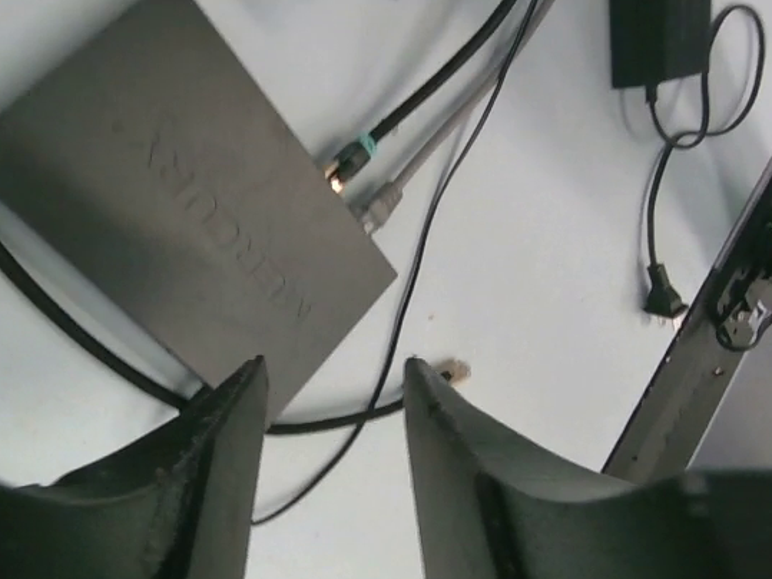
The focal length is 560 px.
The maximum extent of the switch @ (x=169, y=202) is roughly 6.1 inches.
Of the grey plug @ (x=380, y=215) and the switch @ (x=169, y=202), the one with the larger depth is the grey plug.
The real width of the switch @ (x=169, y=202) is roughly 3.9 inches.
